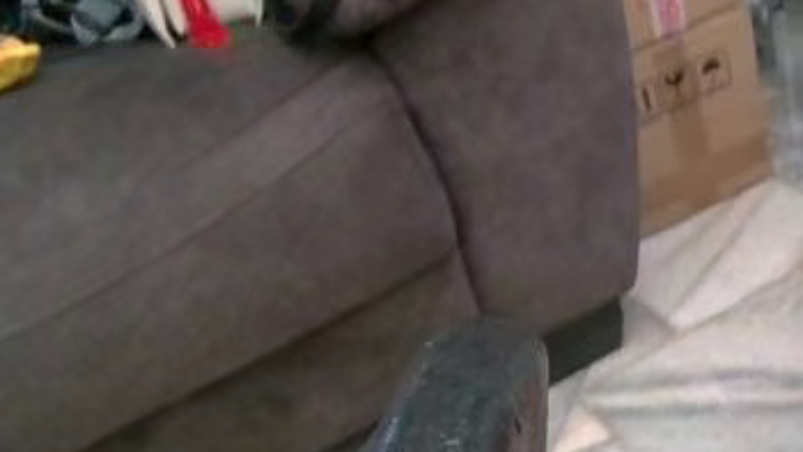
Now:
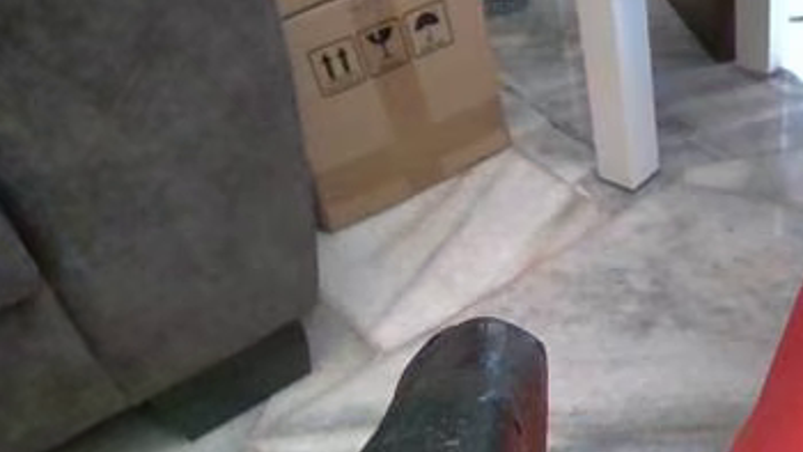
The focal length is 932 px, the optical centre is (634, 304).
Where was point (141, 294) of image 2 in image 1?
[518, 263]
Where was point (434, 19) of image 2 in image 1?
[717, 64]
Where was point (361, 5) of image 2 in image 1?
[662, 53]
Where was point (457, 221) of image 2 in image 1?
[733, 233]
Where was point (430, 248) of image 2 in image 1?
[712, 254]
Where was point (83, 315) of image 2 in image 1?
[479, 277]
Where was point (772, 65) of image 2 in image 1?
out of view
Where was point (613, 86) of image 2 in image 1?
out of view
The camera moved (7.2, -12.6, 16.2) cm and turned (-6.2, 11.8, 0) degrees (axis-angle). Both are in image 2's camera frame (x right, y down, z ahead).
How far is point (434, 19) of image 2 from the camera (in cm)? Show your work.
Match in image 1: (717, 64)
Lens distortion: small
Corrected for the turn = (717, 64) rotated by (6.2, -11.8, 0) degrees = (524, -48)
Disparity in x = 524 - 434 = 90 px
Pixels from centre = 524 - 634 = -110 px
Depth = (focal length × move right - pixels from centre × move ahead) / disparity = (932 × 7.2 - (-110) × 16.2) / 90 = (6710.4 - (-1782)) / 90 = 8492.4 / 90 = 94.4 cm
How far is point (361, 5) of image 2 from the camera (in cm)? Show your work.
Match in image 1: (662, 53)
Lens distortion: small
Corrected for the turn = (662, 53) rotated by (6.2, -11.8, 0) degrees = (466, -64)
Disparity in x = 466 - 361 = 105 px
Pixels from centre = 466 - 634 = -168 px
Depth = (focal length × move right - pixels from centre × move ahead) / disparity = (932 × 7.2 - (-168) × 16.2) / 105 = (6710.4 - (-2721.6)) / 105 = 9432 / 105 = 89.8 cm
